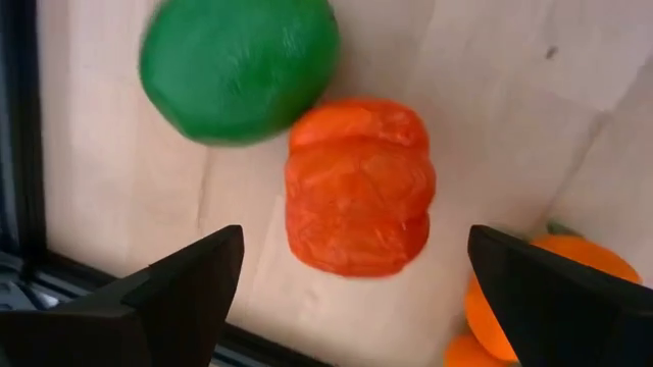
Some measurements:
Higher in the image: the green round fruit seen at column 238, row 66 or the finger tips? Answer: In the image, the green round fruit seen at column 238, row 66 appears higher than the finger tips.
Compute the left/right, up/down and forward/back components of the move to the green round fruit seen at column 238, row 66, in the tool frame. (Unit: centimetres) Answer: Shift 4 cm left, 6 cm up and 2 cm forward.
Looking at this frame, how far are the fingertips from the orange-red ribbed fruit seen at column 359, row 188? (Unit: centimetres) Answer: Close to 2 cm.
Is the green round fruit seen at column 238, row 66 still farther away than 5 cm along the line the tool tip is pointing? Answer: No
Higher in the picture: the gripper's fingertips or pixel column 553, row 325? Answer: The gripper's fingertips are higher in the picture.
